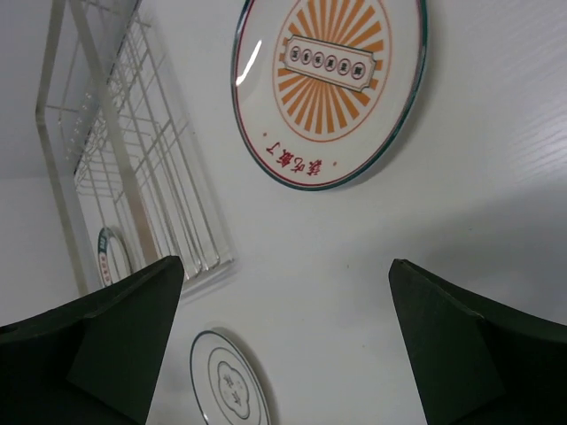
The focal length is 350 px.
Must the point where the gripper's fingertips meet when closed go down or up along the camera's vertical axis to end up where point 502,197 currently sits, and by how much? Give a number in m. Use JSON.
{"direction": "up", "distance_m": 0.033}

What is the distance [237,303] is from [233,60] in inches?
10.80

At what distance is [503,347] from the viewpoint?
0.072 m

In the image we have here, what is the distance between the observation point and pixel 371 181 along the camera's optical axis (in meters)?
0.271

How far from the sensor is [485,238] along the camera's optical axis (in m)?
0.218

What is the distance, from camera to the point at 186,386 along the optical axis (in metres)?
0.574

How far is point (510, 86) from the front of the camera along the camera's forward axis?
19.7 centimetres

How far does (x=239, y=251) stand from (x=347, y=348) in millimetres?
168

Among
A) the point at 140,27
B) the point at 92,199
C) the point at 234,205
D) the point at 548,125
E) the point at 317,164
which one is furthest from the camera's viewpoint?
the point at 92,199

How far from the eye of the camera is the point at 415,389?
0.269m

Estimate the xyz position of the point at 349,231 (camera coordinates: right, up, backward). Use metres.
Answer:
(0.050, -0.012, -0.293)

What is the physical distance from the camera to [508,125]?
0.201 metres

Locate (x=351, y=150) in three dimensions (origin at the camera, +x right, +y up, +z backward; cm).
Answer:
(4.7, 5.0, -26.7)

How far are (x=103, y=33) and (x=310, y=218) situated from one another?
0.536 metres

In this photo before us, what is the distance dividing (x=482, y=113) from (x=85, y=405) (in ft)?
0.769

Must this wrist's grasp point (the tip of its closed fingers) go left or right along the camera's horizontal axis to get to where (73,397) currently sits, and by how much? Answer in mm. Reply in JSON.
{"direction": "left", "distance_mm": 45}

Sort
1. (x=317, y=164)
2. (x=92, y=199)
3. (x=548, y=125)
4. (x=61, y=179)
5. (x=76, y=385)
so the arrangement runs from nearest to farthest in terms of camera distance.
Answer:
(x=76, y=385) < (x=548, y=125) < (x=317, y=164) < (x=92, y=199) < (x=61, y=179)

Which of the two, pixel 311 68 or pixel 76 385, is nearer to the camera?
pixel 76 385

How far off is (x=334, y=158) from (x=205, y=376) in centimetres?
40.0

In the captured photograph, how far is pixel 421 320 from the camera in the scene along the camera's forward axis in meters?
0.115

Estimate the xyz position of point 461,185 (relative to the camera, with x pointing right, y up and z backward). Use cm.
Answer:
(11.1, 2.0, -22.4)

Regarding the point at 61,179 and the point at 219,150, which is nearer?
the point at 219,150

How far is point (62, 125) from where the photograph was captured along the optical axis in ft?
2.622

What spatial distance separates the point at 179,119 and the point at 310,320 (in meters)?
0.315

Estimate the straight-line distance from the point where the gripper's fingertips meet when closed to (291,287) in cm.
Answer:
21.2

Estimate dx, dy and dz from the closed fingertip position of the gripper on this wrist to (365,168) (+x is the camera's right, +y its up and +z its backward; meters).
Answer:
(0.057, 0.056, -0.100)
